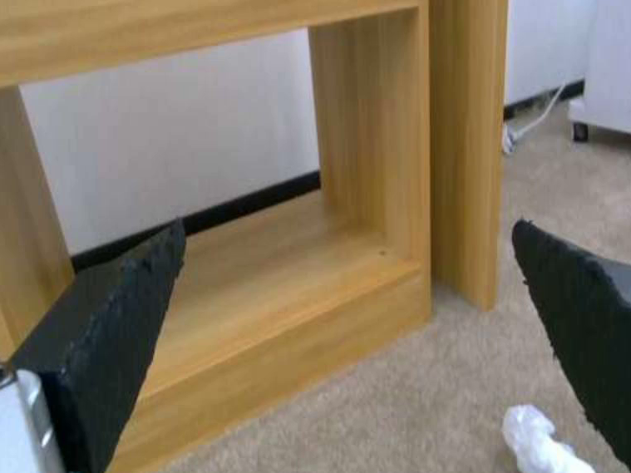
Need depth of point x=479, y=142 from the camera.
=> 61.0 cm
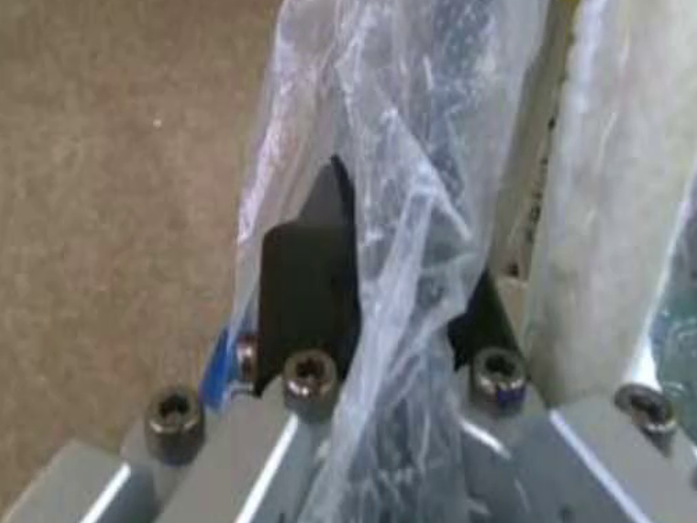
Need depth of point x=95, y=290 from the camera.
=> 44.6 cm
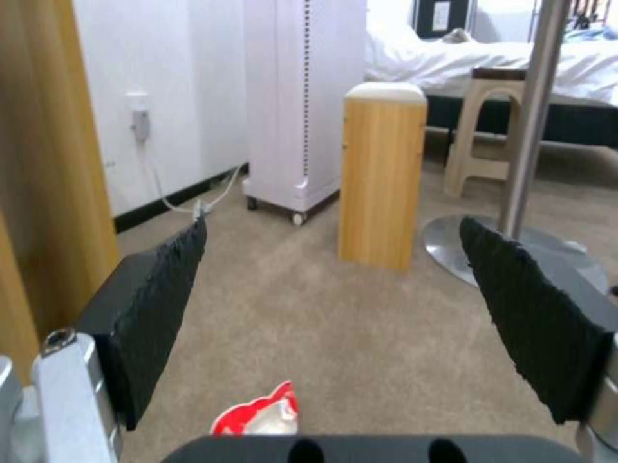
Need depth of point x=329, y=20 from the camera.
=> 109.3 cm
